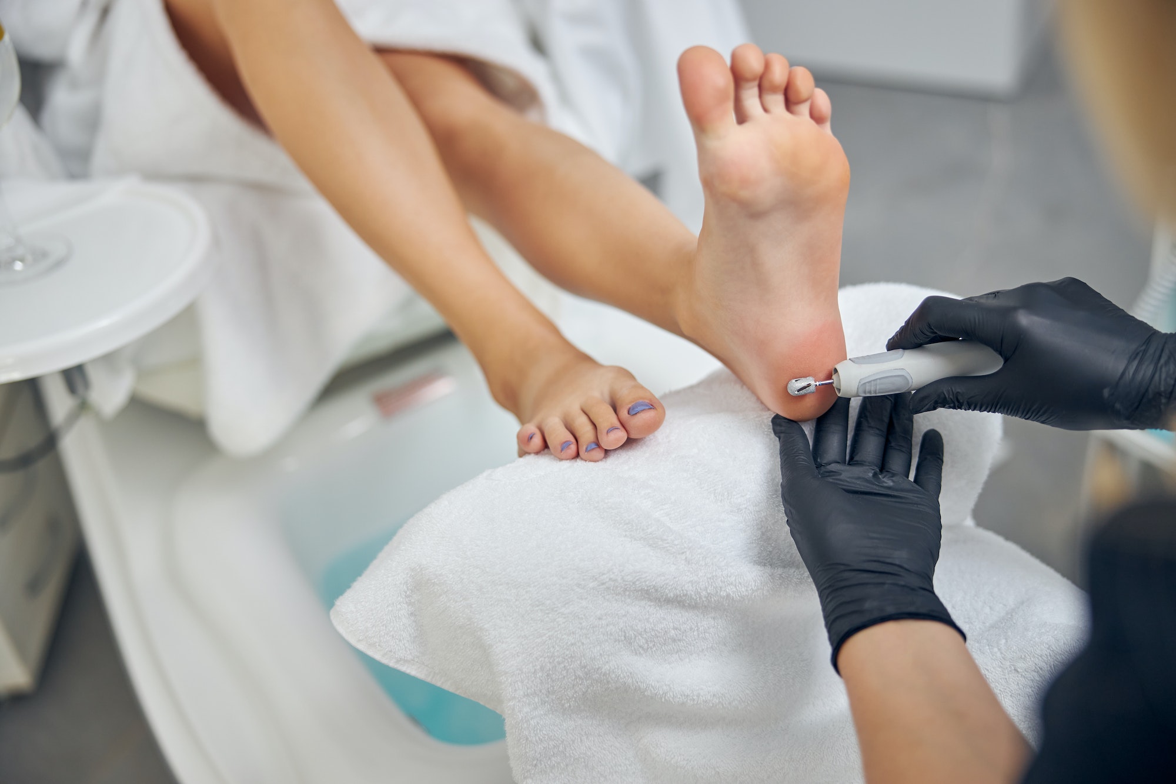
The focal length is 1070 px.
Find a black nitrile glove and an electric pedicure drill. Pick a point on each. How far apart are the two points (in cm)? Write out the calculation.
Black nitrile glove: pixel (865, 514), depth ≈ 66.6 cm
Electric pedicure drill: pixel (903, 369), depth ≈ 68.0 cm
Offset in the image plane ≈ 9.5 cm
Depth offset = 68.0 - 66.6 = 1.4 cm
Total distance = √(offset in the image plane² + depth offset²) = √(9.5² + 1.4²) = 9.6 cm
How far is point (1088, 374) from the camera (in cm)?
67.0
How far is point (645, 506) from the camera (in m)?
0.69
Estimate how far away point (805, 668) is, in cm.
70.4
